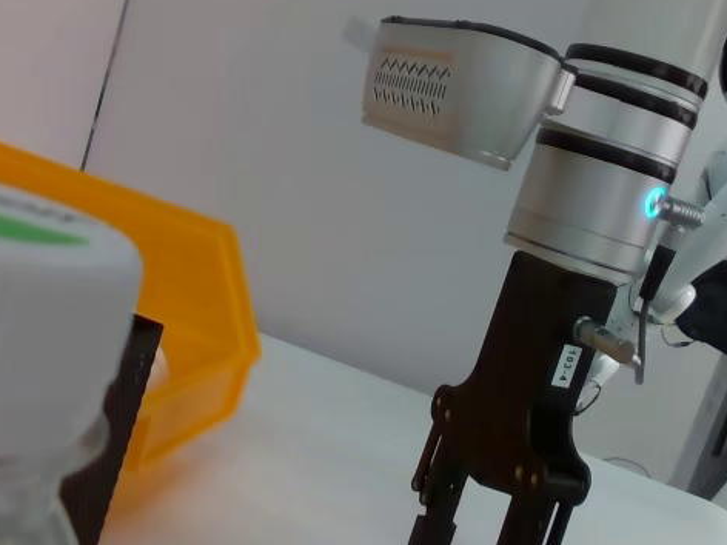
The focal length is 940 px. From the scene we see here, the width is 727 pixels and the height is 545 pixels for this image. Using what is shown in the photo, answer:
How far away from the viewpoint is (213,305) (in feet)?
1.632

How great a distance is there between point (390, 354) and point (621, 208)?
0.448 meters

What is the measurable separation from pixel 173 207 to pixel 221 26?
1.104 ft

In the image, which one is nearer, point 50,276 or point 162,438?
point 50,276

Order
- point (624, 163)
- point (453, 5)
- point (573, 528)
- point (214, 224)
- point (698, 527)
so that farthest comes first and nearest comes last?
1. point (453, 5)
2. point (698, 527)
3. point (573, 528)
4. point (214, 224)
5. point (624, 163)

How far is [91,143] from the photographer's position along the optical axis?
2.702 feet

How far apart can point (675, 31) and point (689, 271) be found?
150.0 cm

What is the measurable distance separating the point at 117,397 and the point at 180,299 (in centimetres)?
19.4

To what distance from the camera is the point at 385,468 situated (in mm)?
569

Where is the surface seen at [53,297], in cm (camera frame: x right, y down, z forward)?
(-2.4, 0.2, 7.5)

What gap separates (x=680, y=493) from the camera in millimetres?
710

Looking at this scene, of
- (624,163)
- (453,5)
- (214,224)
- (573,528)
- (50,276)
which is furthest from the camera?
(453,5)

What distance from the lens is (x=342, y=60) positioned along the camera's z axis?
0.783 meters

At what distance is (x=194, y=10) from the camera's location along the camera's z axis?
0.796 meters

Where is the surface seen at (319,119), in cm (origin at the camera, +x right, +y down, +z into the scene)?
(-3.7, -12.8, 79.2)

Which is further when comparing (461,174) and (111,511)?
(461,174)

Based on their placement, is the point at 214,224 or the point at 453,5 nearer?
the point at 214,224

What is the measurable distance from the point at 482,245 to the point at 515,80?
451mm

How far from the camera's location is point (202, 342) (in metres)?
0.500

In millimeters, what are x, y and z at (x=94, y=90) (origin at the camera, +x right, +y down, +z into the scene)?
(-224, -152, 804)

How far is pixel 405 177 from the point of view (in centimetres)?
78.8

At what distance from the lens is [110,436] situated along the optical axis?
1.028ft

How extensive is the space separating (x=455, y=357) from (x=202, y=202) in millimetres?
255
